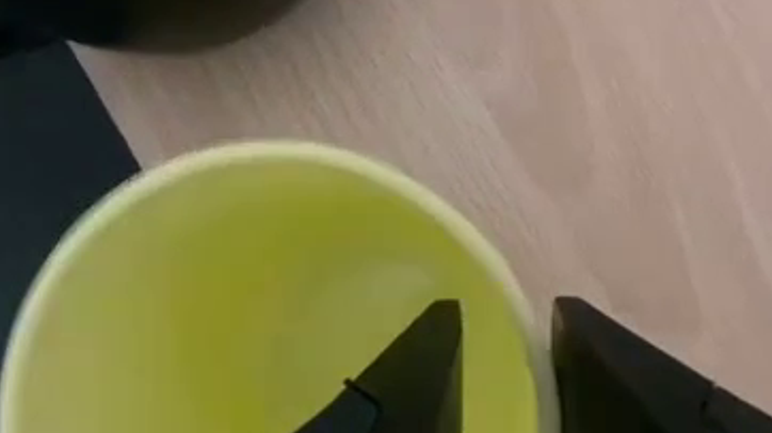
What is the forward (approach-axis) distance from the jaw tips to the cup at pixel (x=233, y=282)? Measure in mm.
34 millimetres
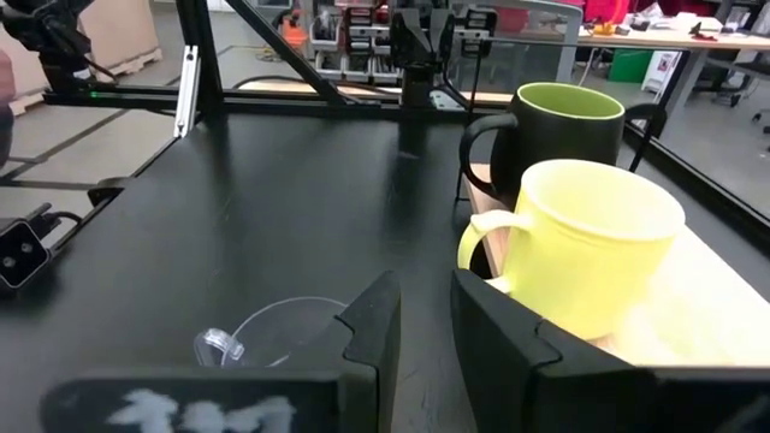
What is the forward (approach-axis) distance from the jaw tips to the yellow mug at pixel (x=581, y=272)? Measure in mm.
87 millimetres
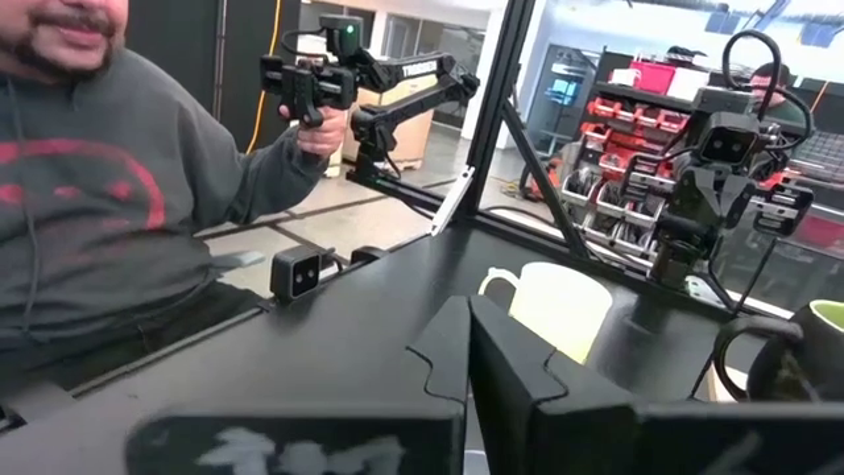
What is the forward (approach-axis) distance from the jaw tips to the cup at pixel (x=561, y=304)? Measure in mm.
232 millimetres
